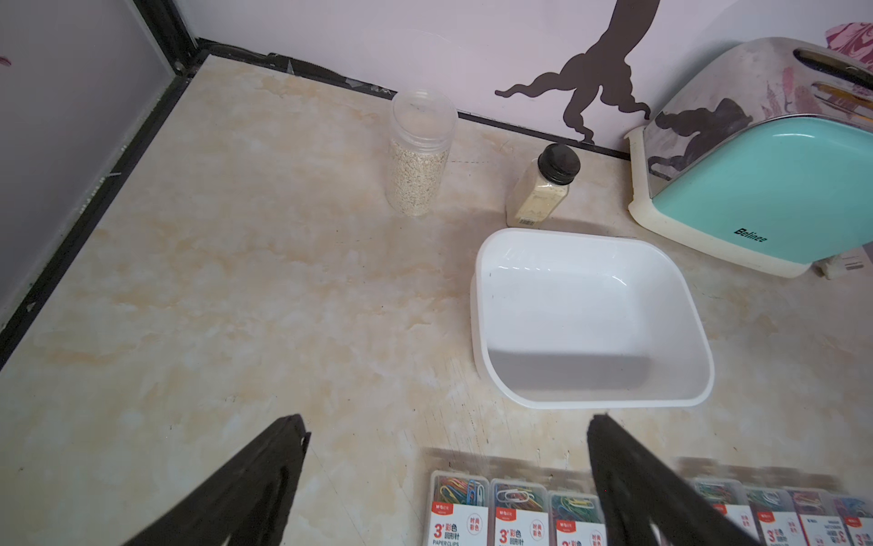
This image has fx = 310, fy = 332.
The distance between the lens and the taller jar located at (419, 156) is 29.1 cm.
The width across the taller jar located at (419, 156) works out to 5.9 cm.
